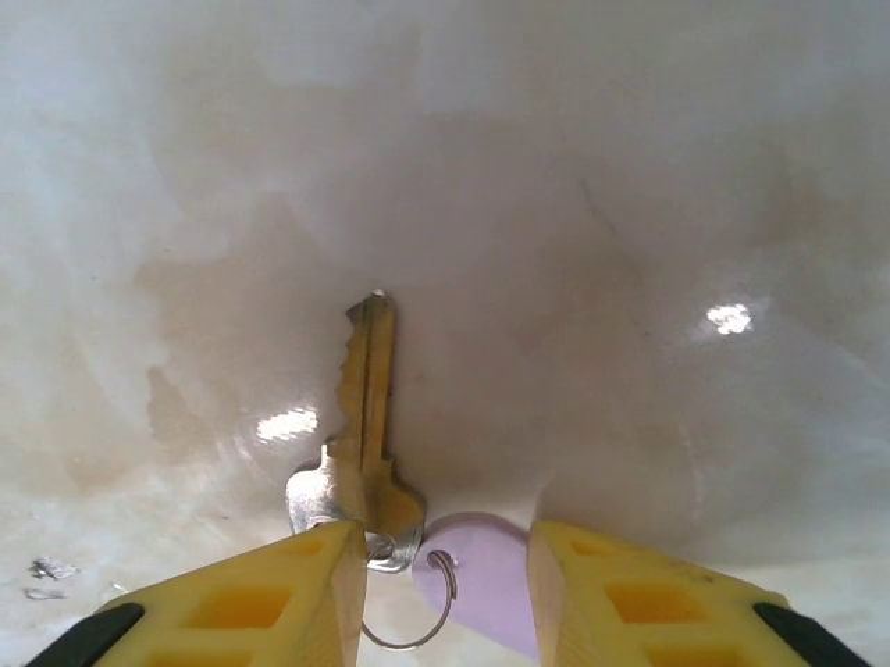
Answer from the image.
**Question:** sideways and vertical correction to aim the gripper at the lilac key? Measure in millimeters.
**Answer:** It needs 7 millimetres to the right and 3 millimetres down.

